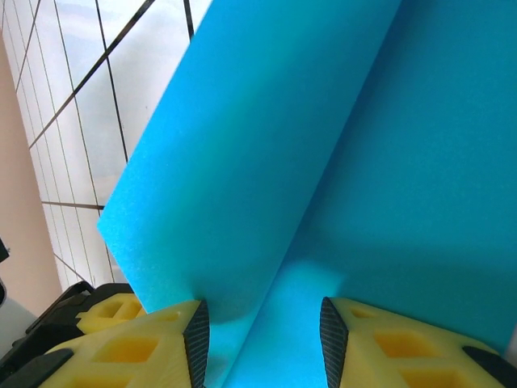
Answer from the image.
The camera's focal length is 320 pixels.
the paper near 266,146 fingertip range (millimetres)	50
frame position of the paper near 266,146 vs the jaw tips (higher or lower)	higher
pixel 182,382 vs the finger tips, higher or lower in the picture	lower
